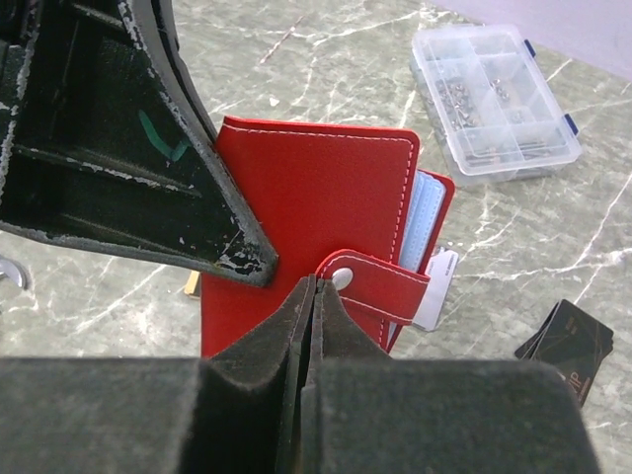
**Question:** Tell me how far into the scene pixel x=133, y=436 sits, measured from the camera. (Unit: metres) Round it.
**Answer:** It's roughly 0.03 m from the lens.

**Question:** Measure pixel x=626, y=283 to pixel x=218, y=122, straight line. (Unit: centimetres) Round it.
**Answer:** Somewhere around 47 cm.

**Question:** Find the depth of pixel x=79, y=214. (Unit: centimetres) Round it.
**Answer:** 13 cm, roughly.

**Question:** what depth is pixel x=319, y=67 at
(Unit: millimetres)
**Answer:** Around 533 mm.

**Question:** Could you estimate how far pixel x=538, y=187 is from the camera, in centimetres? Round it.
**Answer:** Depth: 47 cm.

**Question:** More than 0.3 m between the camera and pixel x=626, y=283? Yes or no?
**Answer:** yes

